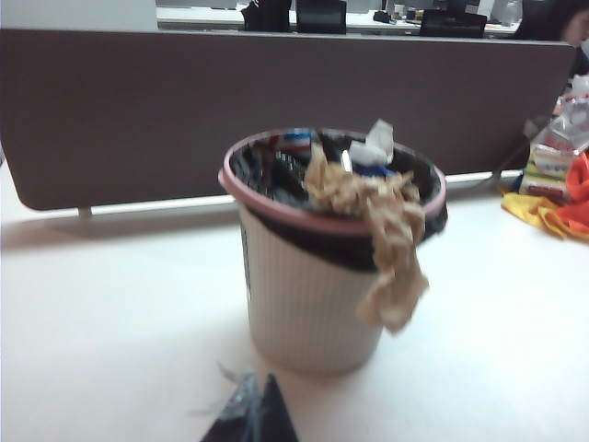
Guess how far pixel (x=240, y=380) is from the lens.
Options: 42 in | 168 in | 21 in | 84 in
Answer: 21 in
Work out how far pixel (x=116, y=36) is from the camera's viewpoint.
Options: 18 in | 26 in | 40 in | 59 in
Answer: 26 in
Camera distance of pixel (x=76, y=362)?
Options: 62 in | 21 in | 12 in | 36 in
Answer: 21 in
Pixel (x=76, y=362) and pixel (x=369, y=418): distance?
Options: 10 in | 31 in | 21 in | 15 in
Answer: 15 in
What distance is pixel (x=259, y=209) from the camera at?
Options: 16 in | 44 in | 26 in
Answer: 16 in
